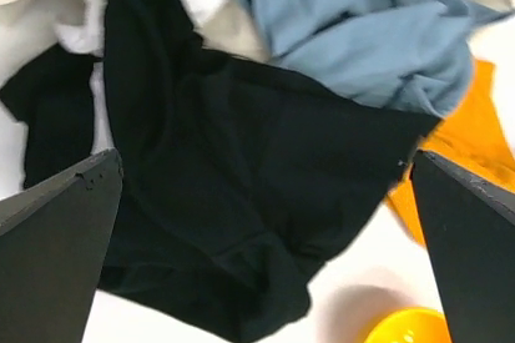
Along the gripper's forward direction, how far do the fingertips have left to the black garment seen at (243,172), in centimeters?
Approx. 9.6 cm.
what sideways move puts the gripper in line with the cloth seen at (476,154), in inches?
Right by 8.4 in.
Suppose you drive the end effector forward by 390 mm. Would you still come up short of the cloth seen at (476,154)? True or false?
False.
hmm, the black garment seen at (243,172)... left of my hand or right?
Left.
